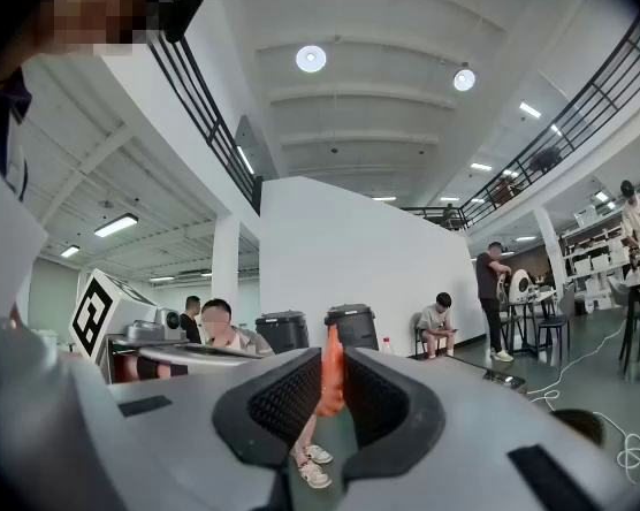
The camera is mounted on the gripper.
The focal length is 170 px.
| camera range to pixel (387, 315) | 2.396 meters |
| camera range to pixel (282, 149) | 4.822 meters |
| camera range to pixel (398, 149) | 4.954 meters |
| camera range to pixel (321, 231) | 2.793 meters |
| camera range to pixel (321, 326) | 2.397 meters |
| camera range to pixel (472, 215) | 4.554 meters |
